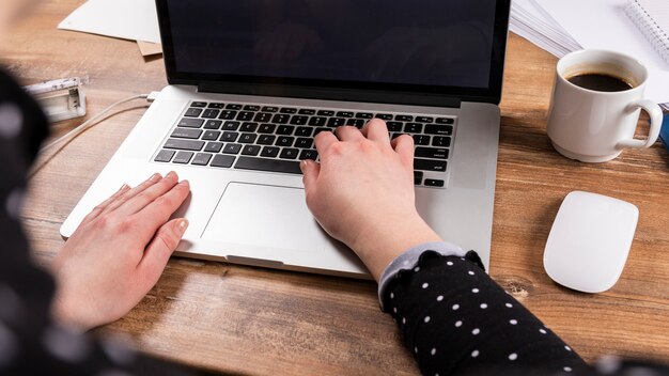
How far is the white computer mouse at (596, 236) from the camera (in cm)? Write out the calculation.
Edges: (604, 195), (575, 290)
True size ≈ 10.0 cm
Apparent size = √((604 − 575)² + (290 − 195)²) = 99 px
Focal length ≈ 660 px
Distance from the camera = focal length × true size ÷ apparent size = 660 × 10.0 ÷ 99 = 66.7 cm
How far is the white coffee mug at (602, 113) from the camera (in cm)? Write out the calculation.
Edges: (547, 111), (662, 111)
True size ≈ 13.6 cm
Apparent size = 662 − 547 = 115 px
Distance from the camera = focal length × true size ÷ apparent size = 660 × 13.6 ÷ 115 = 78.1 cm
